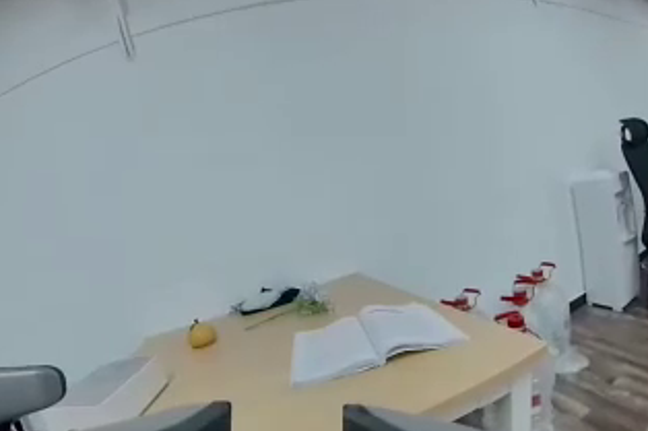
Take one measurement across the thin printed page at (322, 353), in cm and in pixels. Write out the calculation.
Real size ≈ 17.0 cm
Edges: (292, 362), (367, 340)
Size in pixels = √((367 − 292)² + (362 − 340)²) = 78 px
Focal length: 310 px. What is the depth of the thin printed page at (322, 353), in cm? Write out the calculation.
Depth = focal length × real size ÷ size in pixels = 310 × 17.0 ÷ 78 = 67.6 cm
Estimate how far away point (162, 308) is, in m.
1.30
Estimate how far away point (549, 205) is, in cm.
156.0
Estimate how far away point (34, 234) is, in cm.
117.9
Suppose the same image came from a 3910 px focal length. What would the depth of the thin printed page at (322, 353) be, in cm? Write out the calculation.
Depth = focal length × real size ÷ size in pixels = 3910 × 17.0 ÷ 78 = 852.2 cm
